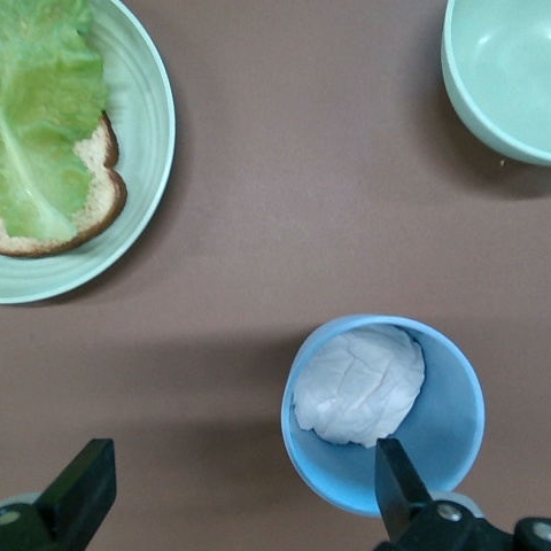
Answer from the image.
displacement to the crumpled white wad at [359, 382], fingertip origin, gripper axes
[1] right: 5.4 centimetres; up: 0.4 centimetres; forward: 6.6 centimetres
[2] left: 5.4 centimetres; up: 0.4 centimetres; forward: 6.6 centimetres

1

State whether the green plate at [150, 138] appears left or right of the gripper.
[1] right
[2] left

2

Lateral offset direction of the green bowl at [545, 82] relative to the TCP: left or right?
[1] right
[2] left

1

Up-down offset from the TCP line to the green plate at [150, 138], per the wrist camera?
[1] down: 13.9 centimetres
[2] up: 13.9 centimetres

2

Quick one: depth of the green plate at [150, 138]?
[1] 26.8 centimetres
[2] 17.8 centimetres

1

